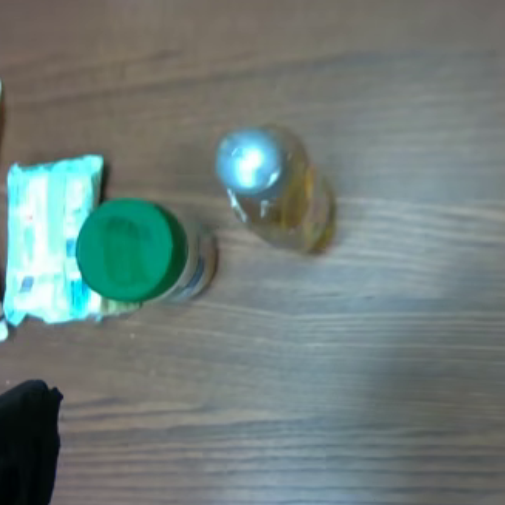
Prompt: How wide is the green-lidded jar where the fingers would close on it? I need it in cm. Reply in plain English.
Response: It measures about 6.1 cm.

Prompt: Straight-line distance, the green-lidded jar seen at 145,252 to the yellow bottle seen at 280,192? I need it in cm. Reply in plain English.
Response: 11.5 cm or so.

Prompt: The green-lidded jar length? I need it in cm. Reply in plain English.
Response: 9.4 cm.

